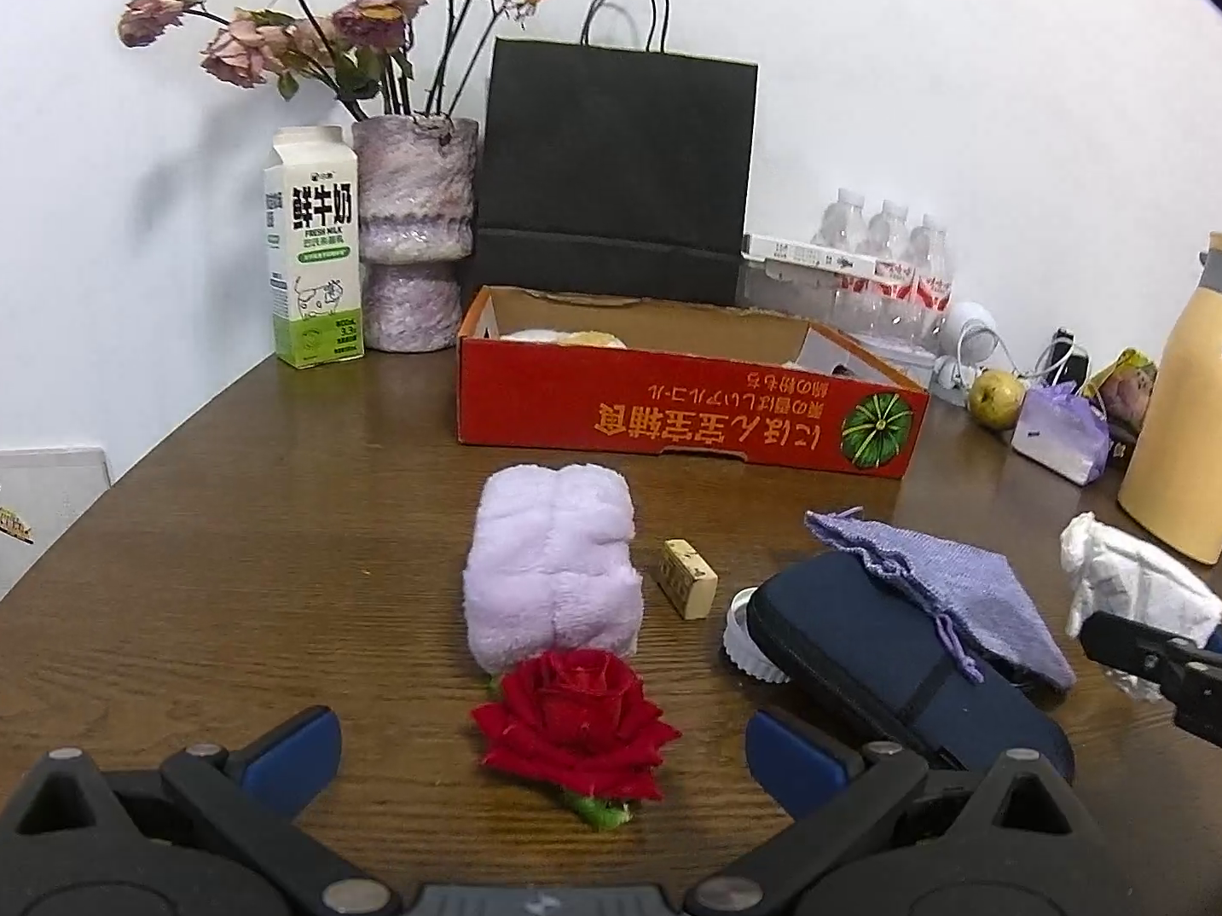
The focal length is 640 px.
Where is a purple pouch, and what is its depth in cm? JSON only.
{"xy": [1061, 430], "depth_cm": 47.7}
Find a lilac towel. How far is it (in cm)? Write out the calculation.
Position in the image: (549, 576)
Endpoints: (464, 575), (628, 556)
Span in pixels = √((628 − 464)² + (575 − 556)²) = 165 px
Physical span ≈ 5.1 cm
Depth = focal length × physical span ÷ span in pixels = 640 × 5.1 ÷ 165 = 19.8 cm
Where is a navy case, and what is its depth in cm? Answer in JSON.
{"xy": [853, 641], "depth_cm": 19.2}
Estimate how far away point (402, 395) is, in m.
0.489
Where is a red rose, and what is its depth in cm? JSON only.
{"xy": [573, 722], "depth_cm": 17.0}
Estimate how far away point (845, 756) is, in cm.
9.9
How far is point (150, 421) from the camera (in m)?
0.749
